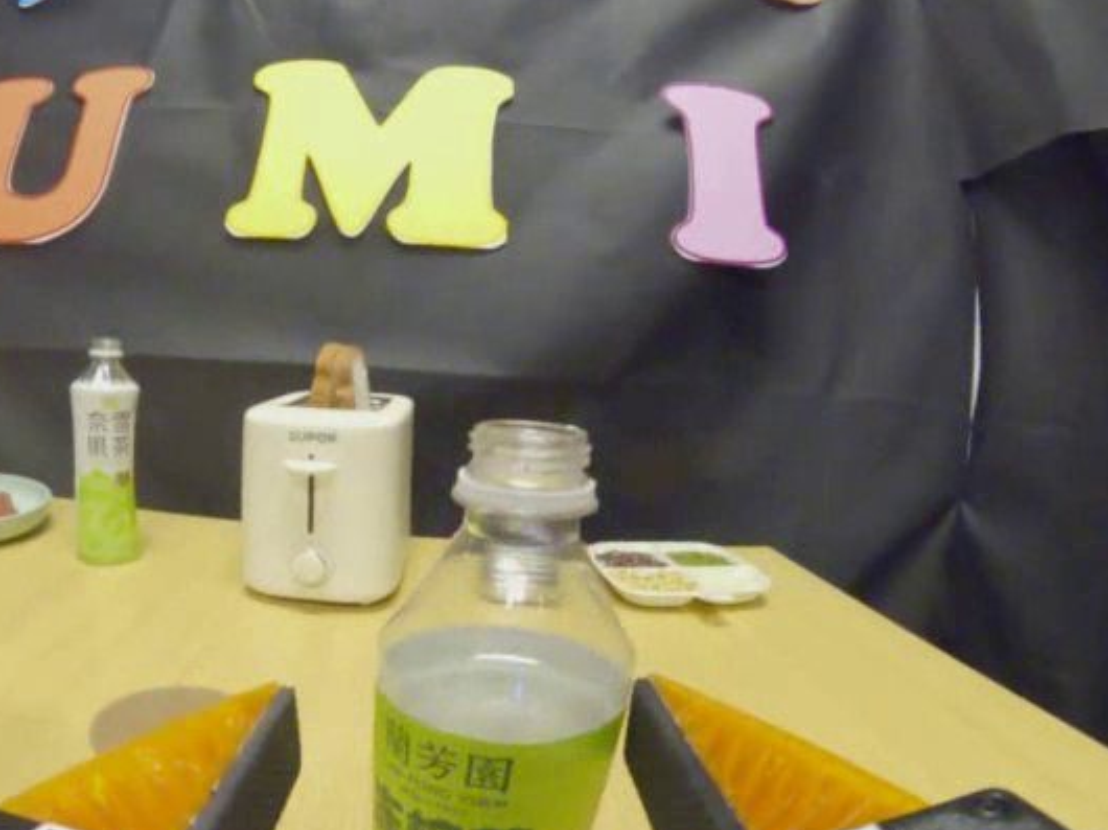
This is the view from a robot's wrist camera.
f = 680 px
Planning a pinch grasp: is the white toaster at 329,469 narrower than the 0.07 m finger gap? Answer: nope
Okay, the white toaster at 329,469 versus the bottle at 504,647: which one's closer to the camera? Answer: The bottle, I think.
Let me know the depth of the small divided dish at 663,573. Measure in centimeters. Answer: Estimated at 55.6 cm.
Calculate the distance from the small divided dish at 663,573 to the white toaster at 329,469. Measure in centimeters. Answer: I get 30.5 cm.
